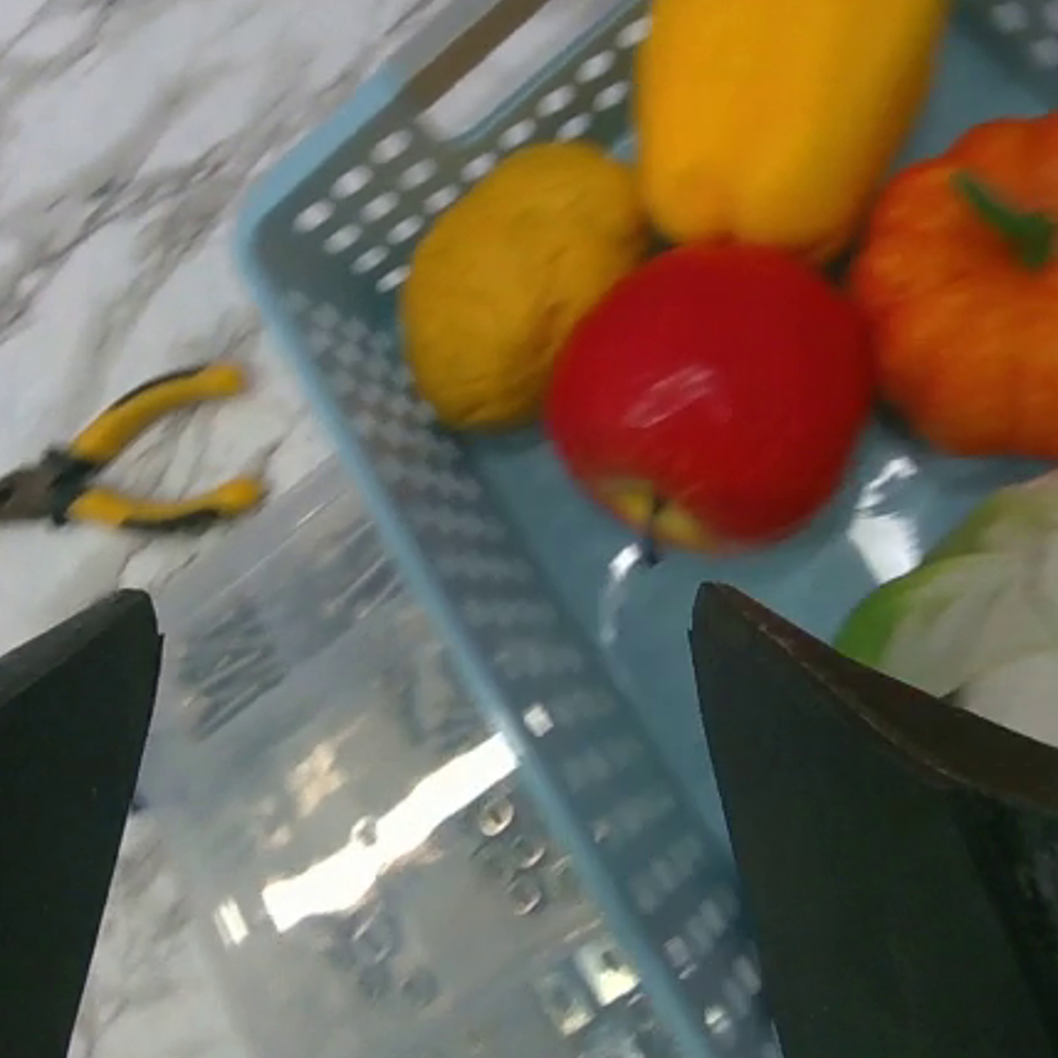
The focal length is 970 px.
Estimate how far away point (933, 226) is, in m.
0.223
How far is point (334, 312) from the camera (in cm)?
29.3
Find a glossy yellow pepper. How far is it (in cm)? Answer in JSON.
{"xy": [789, 60], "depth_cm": 22.8}
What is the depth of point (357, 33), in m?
0.370
